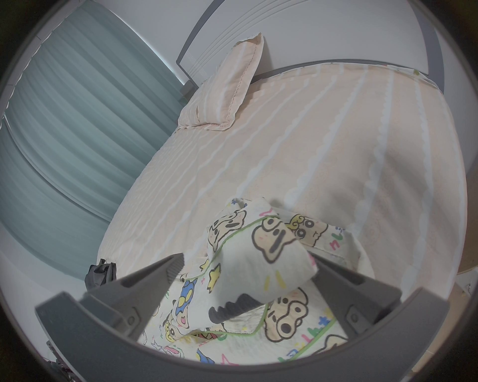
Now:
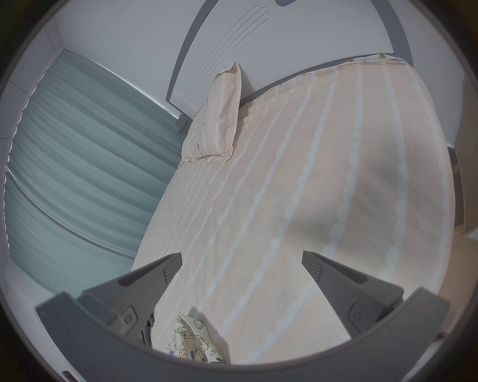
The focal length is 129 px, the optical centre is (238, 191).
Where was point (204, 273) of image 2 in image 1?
[169, 252]
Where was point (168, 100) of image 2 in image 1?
[178, 62]
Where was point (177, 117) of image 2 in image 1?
[183, 83]
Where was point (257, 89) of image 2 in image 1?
[276, 67]
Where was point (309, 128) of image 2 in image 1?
[329, 112]
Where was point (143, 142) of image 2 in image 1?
[141, 102]
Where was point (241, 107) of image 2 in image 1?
[254, 81]
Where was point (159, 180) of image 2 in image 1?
[150, 145]
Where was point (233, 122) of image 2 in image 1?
[241, 92]
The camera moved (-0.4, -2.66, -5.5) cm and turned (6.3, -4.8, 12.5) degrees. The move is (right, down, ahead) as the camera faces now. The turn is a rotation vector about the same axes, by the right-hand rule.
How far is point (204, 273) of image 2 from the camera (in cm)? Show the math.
In image 1: (169, 252)
Lens distortion: too large to triangulate
Depth by eye ≈ 27.0 cm
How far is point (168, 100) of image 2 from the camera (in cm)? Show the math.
In image 1: (178, 62)
Lens distortion: too large to triangulate
Depth by eye ≈ 93.7 cm
